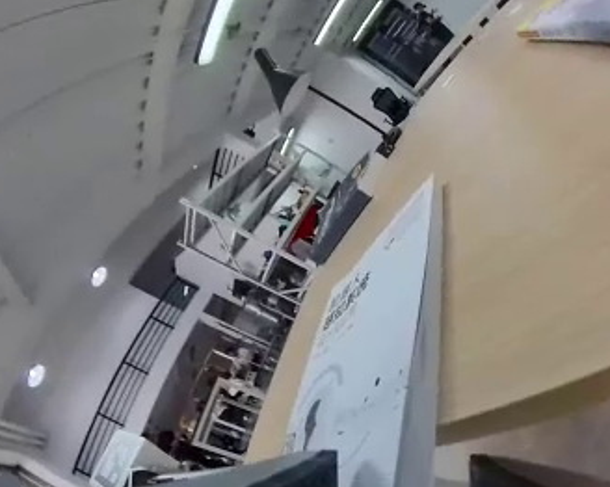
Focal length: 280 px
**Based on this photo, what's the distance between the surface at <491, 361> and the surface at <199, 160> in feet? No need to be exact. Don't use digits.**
Fourteen feet

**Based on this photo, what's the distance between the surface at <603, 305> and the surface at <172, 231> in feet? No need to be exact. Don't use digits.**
Thirty-four feet

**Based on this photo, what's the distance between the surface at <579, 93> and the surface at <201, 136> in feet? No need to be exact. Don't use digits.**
Fifteen feet

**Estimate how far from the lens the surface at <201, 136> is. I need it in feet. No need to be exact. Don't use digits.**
Thirteen feet

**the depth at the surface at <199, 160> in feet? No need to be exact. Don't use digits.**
Thirteen feet

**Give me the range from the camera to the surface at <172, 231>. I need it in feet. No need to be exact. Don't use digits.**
Thirty-one feet

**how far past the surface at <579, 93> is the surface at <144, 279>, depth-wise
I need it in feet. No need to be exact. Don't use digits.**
Twenty-seven feet

